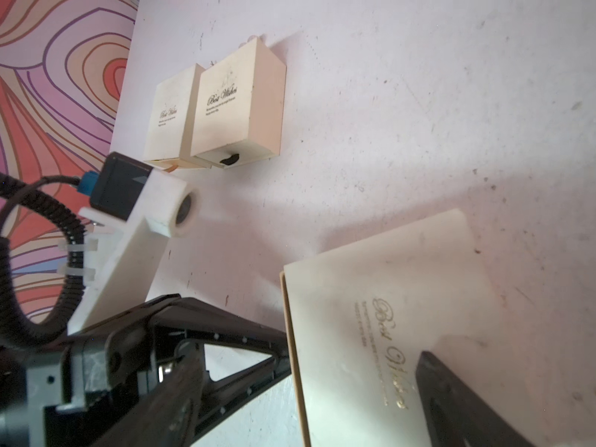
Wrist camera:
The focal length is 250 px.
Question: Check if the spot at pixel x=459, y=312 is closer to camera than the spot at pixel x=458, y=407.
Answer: No.

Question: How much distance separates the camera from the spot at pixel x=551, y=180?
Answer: About 4.2 inches.

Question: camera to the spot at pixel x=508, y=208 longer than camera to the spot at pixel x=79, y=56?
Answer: No.

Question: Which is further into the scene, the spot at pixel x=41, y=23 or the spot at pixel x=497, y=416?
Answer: The spot at pixel x=41, y=23.

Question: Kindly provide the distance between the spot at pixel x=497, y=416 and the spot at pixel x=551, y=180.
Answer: About 3.9 inches.

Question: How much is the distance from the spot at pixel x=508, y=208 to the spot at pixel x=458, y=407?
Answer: About 3.5 inches.

